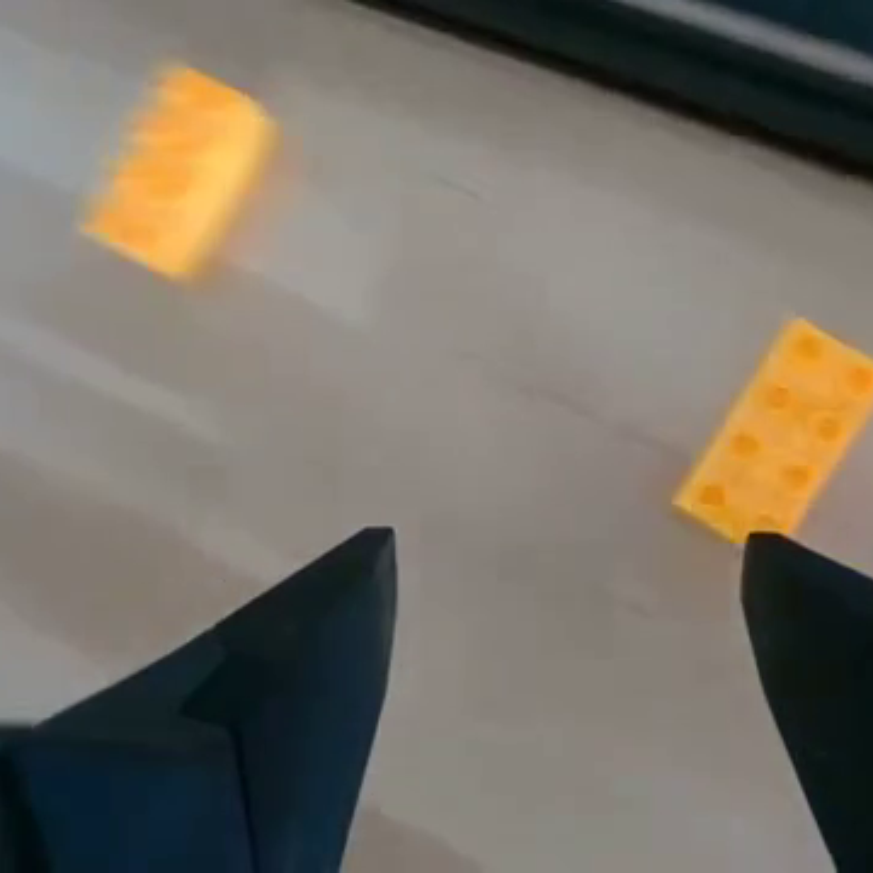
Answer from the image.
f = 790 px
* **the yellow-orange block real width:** 1.3in
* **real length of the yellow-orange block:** 2.6in
